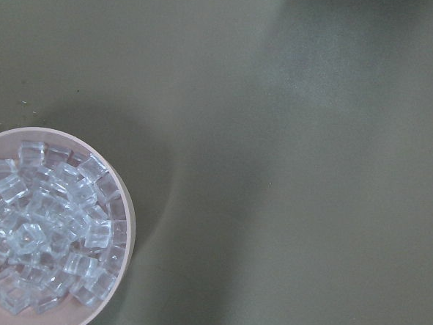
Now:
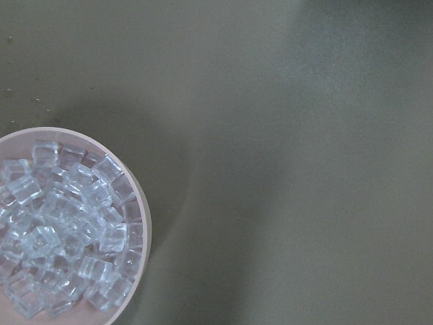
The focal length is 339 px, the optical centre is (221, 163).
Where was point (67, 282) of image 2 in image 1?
[53, 278]
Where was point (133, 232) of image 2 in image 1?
[118, 228]
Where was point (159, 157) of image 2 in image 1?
[143, 157]
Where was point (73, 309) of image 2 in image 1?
[59, 304]
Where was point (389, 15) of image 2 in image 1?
[360, 23]
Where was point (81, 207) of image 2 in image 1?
[67, 205]
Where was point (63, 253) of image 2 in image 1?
[49, 250]
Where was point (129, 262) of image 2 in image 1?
[113, 257]
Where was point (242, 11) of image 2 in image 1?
[223, 18]
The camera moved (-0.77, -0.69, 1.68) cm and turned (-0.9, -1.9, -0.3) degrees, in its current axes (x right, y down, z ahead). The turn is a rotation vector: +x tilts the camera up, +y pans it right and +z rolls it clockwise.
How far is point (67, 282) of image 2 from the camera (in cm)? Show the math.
In image 1: (53, 278)
Lens distortion: small
Corrected for the turn = (53, 278) rotated by (0.9, 1.9, 0.3) degrees = (67, 270)
Parallax in y = 270 − 282 = -12 px
Pixels from centre = 270 − 163 = 107 px
Depth = (focal length × move down − pixels from centre × move ahead) / parallax = (339 × (-0.69) − 107 × 1.68) / (-12) = (-233.91 − 179.76) / (-12) = -413.67 / (-12) = 34.5 cm
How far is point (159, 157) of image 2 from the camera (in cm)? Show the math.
In image 1: (143, 157)
Lens distortion: small
Corrected for the turn = (143, 157) rotated by (0.9, 1.9, 0.3) degrees = (155, 151)
Parallax in y = 151 − 157 = -6 px, too small to triangulate
Depth ≈ 39.5 cm
